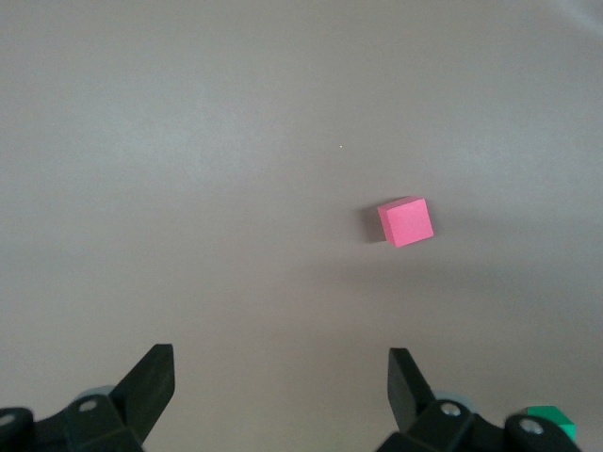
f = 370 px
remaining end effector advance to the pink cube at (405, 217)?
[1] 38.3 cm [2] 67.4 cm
1
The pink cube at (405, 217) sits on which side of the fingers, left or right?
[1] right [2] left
1
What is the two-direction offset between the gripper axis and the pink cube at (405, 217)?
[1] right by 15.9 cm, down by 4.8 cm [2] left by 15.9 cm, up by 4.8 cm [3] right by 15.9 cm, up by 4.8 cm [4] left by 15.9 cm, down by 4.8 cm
3
